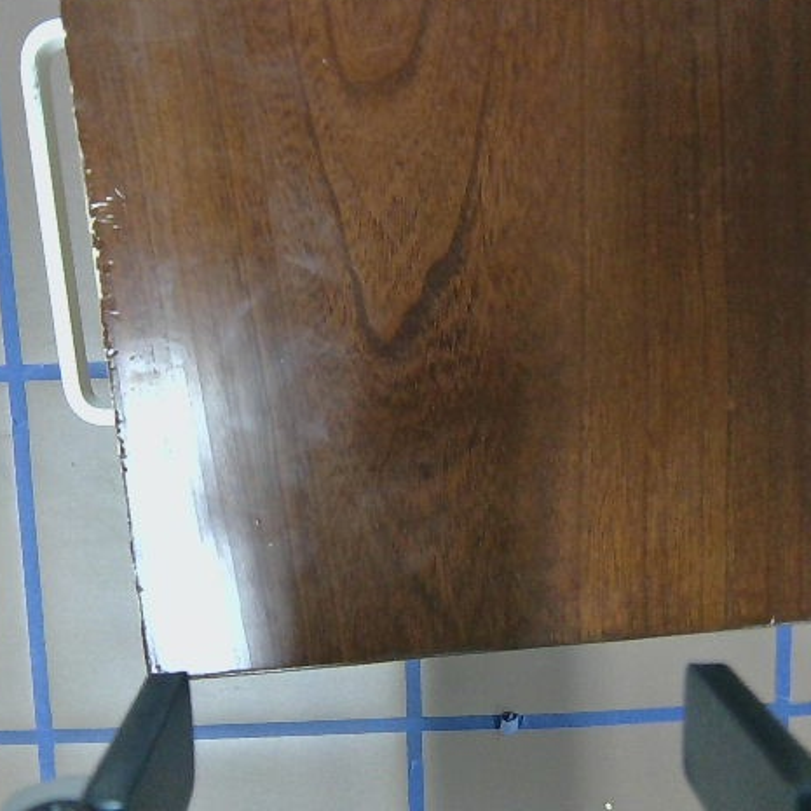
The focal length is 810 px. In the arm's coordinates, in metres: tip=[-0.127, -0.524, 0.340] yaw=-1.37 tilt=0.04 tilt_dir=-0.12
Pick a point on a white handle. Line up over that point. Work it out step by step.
White handle: at (51, 236)
Spot straight below the gripper: (401, 523)
Error right in the picture ≈ -0.143 m
Error up in the picture ≈ 0.114 m
Picture right, in the arm's axes = (cos(yaw), sin(yaw)) = (cos(-1.37), sin(-1.37)) = (0.199, -0.980)
Picture up, in the arm's axes = (-sin(yaw), cos(yaw)) = (0.980, 0.199)
Move = error right · picture right + error up · picture up = -0.143 · (0.199, -0.980) + 0.114 · (0.980, 0.199) = (0.083, 0.163) m
Goal = tip + move = (-0.127, -0.524) + (0.083, 0.163) = (-0.044, -0.361) m
Distance to move = √(0.083² + 0.163²) = 0.183 m
Lined up already (within 0.02 m)? 0.183 ≥ 0.02, so no
